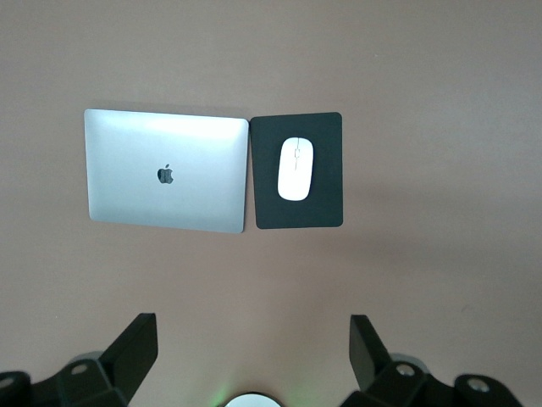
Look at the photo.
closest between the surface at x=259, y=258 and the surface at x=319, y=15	The surface at x=319, y=15
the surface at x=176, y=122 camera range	58.9 cm
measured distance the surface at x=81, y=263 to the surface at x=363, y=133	61.0 cm
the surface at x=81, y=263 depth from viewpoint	66.6 cm
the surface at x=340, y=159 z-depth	59.6 cm
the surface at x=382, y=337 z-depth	66.4 cm
